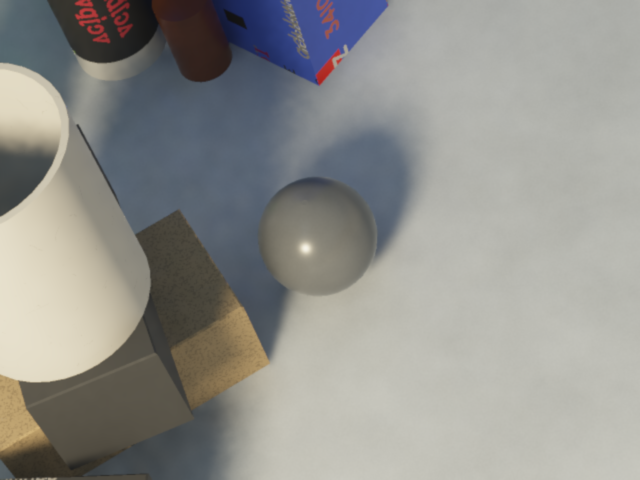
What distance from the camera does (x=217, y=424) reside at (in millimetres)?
836

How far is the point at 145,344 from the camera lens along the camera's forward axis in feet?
2.41

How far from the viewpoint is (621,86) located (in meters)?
0.89

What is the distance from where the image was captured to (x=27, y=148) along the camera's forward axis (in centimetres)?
73.4

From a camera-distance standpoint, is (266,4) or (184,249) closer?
(184,249)

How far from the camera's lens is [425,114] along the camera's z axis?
0.91 m

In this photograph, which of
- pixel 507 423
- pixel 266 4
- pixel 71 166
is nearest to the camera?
pixel 71 166

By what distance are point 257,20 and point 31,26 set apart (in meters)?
0.15

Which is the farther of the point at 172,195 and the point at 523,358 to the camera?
the point at 172,195

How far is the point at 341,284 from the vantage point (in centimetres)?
83.5

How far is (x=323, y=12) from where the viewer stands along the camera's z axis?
907 mm

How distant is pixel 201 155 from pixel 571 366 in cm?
23.2

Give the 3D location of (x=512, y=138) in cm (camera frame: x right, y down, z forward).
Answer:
(9.6, -5.0, 89.1)

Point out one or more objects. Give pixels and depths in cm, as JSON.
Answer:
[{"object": "cylinder", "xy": [194, 37], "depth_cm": 92.5}]

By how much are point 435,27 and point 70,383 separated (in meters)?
0.32

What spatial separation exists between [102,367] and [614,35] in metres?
0.34

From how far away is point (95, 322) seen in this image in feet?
2.35

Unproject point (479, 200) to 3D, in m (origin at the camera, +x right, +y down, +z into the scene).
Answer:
(0.078, -0.019, 0.874)
